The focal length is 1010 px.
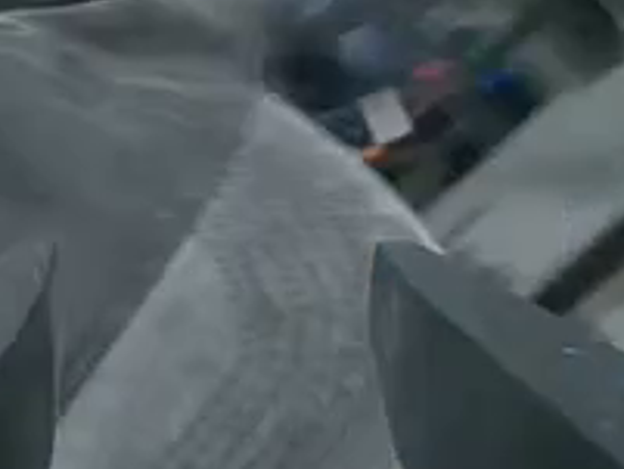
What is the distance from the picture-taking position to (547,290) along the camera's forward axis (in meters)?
1.126

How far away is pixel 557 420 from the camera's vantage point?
7.4 cm

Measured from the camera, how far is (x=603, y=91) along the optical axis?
1476 mm

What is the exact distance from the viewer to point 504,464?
83 mm
